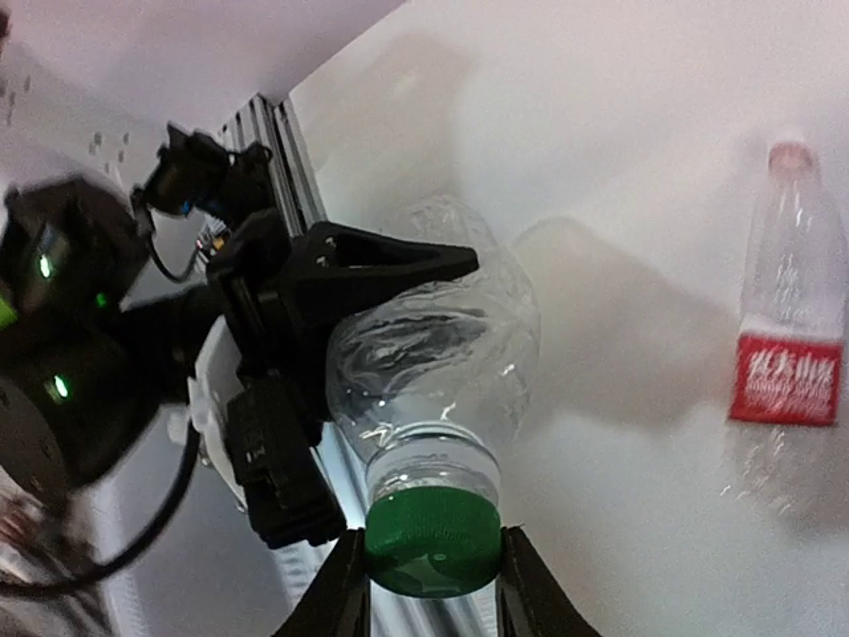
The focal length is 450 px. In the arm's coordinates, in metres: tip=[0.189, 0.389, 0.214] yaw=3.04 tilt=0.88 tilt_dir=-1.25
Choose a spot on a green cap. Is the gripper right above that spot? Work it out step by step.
Green cap: at (431, 536)
Going straight down, the gripper lands at: (432, 550)
Gap right in the image ~ 0.006 m
Gap up in the image ~ 0.006 m
Image right, in the arm's axes = (cos(yaw), sin(yaw)) = (cos(3.04), sin(3.04)) = (-0.995, 0.101)
Image up, in the arm's axes = (-sin(yaw), cos(yaw)) = (-0.101, -0.995)
Move = gap right * image right + gap up * image up = 0.006 * (-0.995, 0.101) + 0.006 * (-0.101, -0.995) = (-0.007, -0.005) m
Goal = tip + move = (0.189, 0.389) + (-0.007, -0.005) = (0.182, 0.384) m
Length of the move = sqrt((-0.007)**2 + (-0.005)**2) = 0.009 m
Lined up (within 0.02 m)? 0.009 < 0.02, so yes
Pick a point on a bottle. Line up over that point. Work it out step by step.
Bottle: at (405, 345)
Going straight down, the gripper lands at: (432, 550)
Gap right in the image ~ -0.027 m
Gap up in the image ~ 0.063 m
Image right, in the arm's axes = (cos(yaw), sin(yaw)) = (cos(3.04), sin(3.04)) = (-0.995, 0.101)
Image up, in the arm's axes = (-sin(yaw), cos(yaw)) = (-0.101, -0.995)
Move = gap right * image right + gap up * image up = -0.027 * (-0.995, 0.101) + 0.063 * (-0.101, -0.995) = (0.021, -0.065) m
Goal = tip + move = (0.189, 0.389) + (0.021, -0.065) = (0.210, 0.324) m
Length of the move = sqrt(0.021**2 + (-0.065)**2) = 0.068 m
Lined up already (within 0.02 m)? 0.068 >= 0.02, so no
